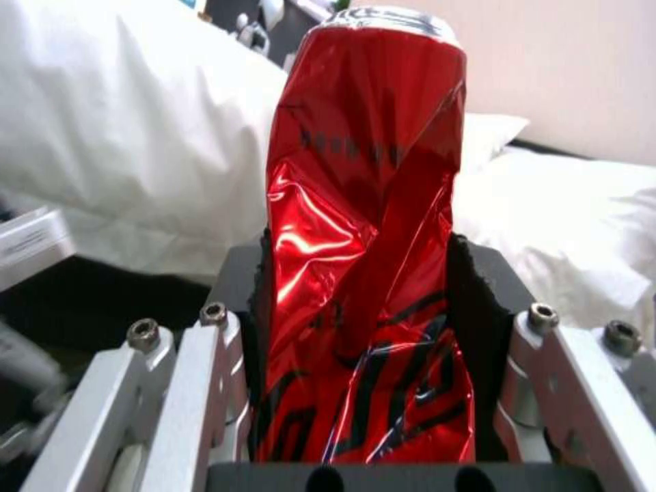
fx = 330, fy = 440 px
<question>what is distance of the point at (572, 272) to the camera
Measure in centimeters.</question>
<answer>50.5</answer>
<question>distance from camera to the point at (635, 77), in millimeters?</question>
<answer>1062</answer>
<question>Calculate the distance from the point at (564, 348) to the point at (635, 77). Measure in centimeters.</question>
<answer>142.4</answer>
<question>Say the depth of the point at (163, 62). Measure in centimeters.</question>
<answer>30.6</answer>
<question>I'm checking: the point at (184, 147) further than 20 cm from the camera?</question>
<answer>Yes.</answer>
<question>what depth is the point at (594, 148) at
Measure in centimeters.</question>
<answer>114.3</answer>
